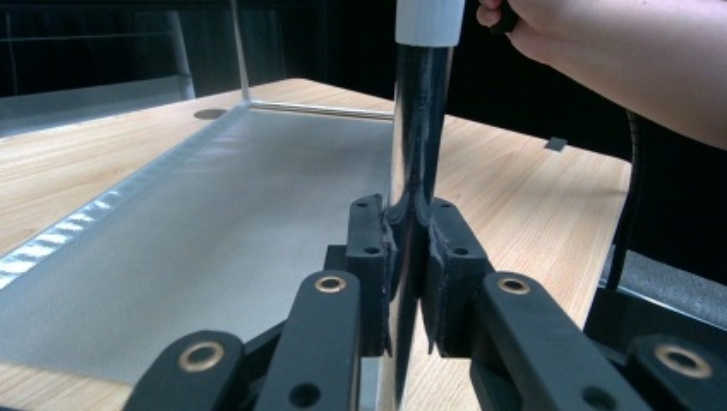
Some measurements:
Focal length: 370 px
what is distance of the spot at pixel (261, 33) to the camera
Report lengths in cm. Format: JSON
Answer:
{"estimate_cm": 202.6}
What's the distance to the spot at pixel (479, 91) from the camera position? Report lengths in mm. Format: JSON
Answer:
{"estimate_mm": 1161}
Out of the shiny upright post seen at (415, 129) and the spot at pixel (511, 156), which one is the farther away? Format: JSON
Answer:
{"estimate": "spot at pixel (511, 156)"}
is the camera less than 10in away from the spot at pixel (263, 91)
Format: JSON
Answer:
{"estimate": false}
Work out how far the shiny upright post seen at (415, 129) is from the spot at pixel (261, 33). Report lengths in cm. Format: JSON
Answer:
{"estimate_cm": 223.1}
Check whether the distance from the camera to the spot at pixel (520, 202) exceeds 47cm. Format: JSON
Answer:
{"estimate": false}
